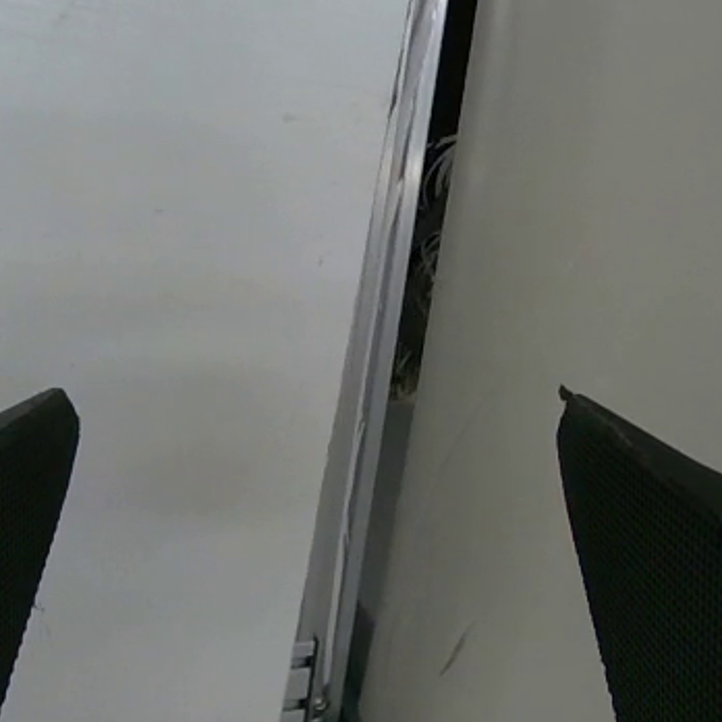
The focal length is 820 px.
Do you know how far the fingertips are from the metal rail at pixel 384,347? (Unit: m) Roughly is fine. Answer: 0.31
